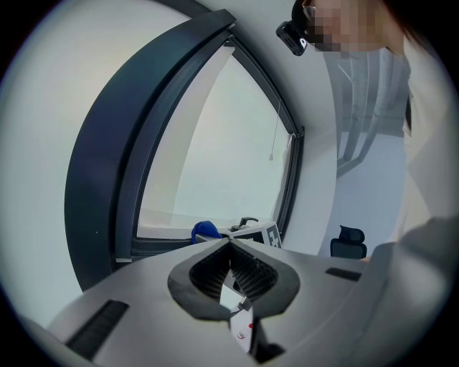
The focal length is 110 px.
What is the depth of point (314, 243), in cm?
53.3
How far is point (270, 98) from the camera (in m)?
0.494
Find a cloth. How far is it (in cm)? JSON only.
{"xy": [202, 231], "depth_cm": 25.8}
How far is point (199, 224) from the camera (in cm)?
26.0
